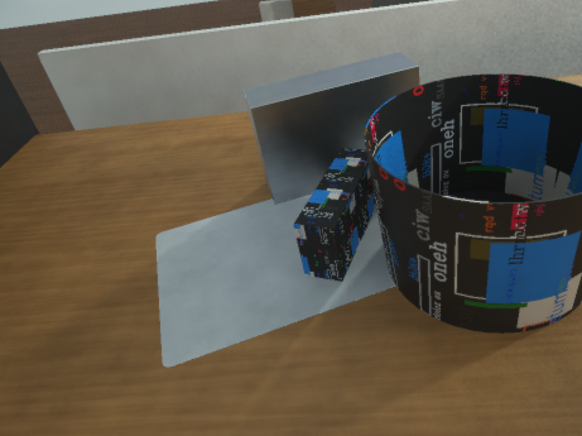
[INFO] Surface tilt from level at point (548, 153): 86°
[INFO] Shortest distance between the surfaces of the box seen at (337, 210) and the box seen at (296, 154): 1 inch
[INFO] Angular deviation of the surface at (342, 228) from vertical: 1°
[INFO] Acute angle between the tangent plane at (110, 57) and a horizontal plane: 90°
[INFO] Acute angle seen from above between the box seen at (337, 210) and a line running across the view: 66°
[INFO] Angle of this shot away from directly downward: 53°
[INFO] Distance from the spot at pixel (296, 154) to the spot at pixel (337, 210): 6 inches
